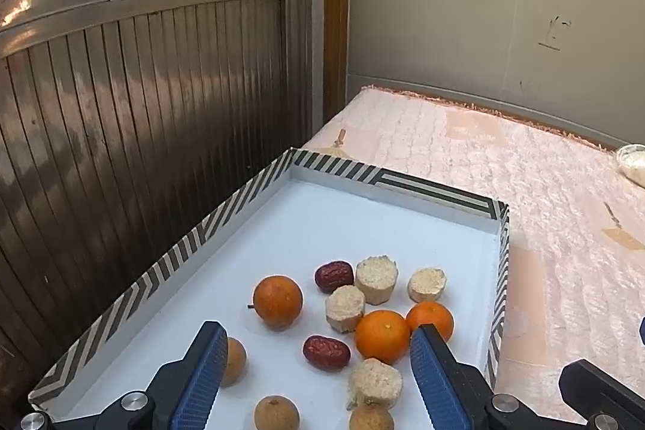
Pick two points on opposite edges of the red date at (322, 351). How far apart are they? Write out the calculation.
True size: about 2.9 cm
Endpoints: (303, 346), (349, 360)
Size in pixels = sqrt((349 - 303)^2 + (360 - 346)^2) = 48 px
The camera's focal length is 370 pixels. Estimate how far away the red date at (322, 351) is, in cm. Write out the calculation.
Depth = focal length * true size / size in pixels = 370 * 2.9 / 48 = 22.4 cm
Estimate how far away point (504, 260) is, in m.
0.25
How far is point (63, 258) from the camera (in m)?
0.30
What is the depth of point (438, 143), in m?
0.48
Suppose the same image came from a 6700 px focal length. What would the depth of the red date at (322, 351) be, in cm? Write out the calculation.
Depth = focal length * true size / size in pixels = 6700 * 2.9 / 48 = 404.8 cm
